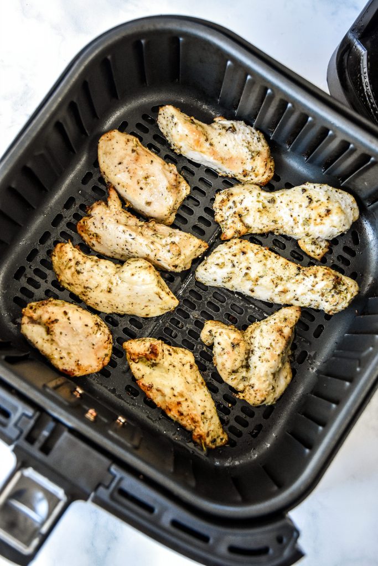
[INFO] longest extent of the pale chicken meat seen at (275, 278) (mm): 110
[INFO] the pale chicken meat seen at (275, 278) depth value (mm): 418
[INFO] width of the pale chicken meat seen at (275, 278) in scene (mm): 32
